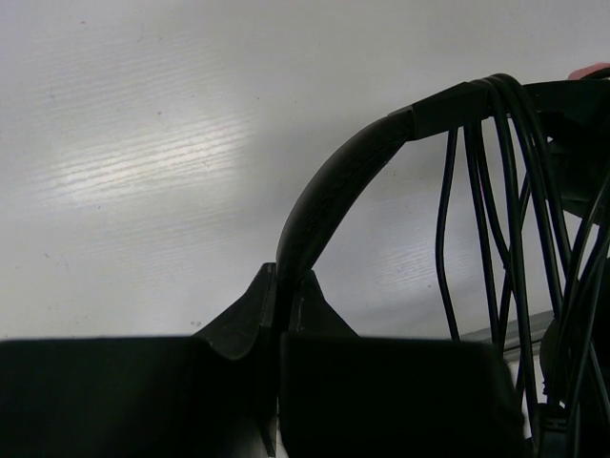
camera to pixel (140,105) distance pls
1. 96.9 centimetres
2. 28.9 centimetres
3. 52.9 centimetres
2
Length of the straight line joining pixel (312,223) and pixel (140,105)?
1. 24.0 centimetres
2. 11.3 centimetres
1
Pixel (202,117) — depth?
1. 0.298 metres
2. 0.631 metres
1
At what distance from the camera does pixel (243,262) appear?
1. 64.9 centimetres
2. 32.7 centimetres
2
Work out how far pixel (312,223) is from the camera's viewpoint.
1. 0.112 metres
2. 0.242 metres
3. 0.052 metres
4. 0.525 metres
1
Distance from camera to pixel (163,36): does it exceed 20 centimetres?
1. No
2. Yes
2
